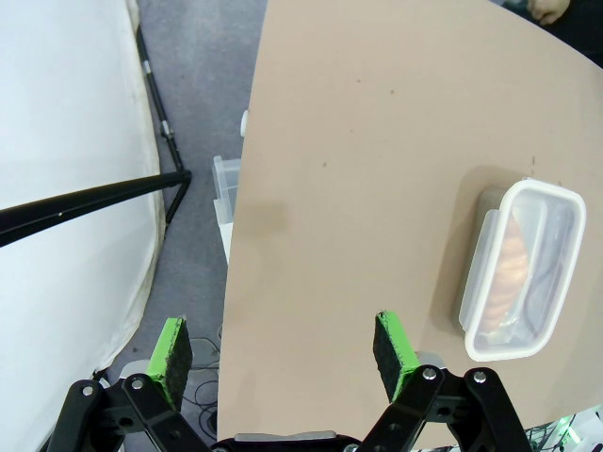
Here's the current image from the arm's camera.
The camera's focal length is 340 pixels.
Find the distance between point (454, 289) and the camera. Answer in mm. About 350 mm
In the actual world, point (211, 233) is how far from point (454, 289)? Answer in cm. About 98.3 cm
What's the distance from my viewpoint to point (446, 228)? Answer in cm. About 33.1 cm
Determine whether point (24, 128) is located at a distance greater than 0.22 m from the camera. Yep
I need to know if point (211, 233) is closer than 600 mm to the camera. Nope
